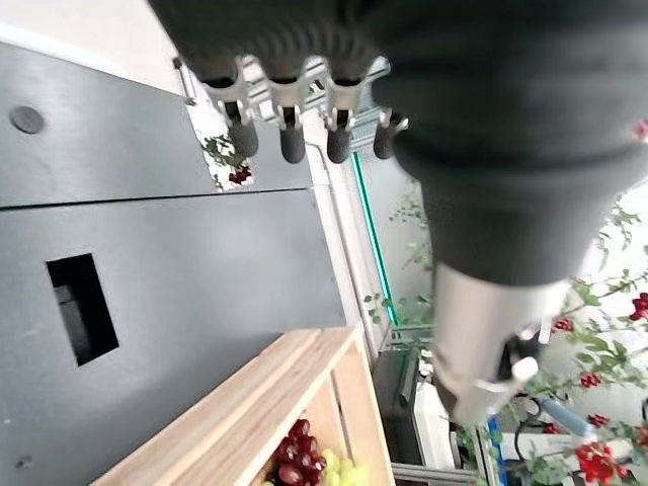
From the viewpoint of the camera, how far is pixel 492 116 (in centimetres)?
4.9

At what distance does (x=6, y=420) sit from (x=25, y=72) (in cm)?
28.9

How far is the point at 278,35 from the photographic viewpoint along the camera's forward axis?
0.071 m

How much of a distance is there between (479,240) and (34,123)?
378mm

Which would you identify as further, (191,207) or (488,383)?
(191,207)

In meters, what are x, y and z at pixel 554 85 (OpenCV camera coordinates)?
(0.031, -0.025, 0.045)

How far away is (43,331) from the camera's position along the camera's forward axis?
25.7cm

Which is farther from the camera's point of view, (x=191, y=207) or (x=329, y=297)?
(x=329, y=297)

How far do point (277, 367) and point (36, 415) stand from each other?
240 mm

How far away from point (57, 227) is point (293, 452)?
398mm

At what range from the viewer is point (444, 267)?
73 mm

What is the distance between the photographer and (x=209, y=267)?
1.410ft

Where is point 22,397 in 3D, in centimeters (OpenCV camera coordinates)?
(-23.4, 10.5, 23.8)

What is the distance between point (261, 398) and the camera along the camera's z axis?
0.367m

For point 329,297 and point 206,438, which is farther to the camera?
point 329,297

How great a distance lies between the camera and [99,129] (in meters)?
0.328

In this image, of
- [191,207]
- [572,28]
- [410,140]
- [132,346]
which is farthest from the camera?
[191,207]

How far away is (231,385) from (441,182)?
1.356 ft

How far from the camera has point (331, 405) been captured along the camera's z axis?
0.531 metres

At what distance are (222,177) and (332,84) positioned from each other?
0.407m

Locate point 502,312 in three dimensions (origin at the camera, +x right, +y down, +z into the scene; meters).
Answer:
(0.037, 0.011, 0.069)

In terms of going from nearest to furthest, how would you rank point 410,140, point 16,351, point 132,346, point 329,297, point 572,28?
point 572,28
point 410,140
point 16,351
point 132,346
point 329,297

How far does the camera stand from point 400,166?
0.229 ft
